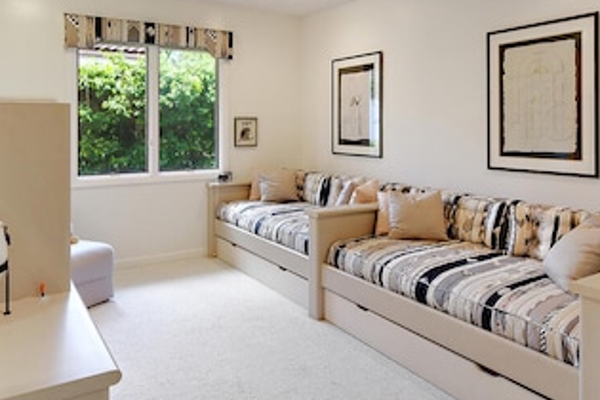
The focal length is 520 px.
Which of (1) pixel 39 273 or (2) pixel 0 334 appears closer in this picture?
(2) pixel 0 334

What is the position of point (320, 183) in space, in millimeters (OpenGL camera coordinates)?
(222, 182, -5246)

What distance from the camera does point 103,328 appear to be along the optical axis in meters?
3.61

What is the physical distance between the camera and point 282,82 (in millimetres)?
5829

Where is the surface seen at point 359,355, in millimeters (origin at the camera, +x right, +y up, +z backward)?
(361, -917, -3169)

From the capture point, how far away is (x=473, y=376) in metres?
2.54

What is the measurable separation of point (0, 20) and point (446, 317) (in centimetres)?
423

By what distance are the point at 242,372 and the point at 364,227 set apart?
1.47m

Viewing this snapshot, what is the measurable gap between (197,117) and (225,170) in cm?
64

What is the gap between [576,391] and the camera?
2049 millimetres

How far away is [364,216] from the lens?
3927mm

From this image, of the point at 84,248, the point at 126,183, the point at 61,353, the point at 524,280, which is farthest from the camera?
the point at 126,183

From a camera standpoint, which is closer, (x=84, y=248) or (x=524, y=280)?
(x=524, y=280)

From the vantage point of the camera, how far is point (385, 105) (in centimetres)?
472

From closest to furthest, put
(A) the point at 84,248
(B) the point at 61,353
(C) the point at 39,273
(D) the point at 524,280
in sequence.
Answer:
1. (B) the point at 61,353
2. (C) the point at 39,273
3. (D) the point at 524,280
4. (A) the point at 84,248

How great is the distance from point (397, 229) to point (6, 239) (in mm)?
2724

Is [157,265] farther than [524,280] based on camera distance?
Yes

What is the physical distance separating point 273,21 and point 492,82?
2891 mm

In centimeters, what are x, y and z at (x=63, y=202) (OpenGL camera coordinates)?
(-75, 0, -169)

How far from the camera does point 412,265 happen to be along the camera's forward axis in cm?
306

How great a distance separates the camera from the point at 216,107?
5.54 meters

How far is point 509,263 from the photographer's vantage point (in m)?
3.04

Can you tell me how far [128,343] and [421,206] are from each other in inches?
84.8
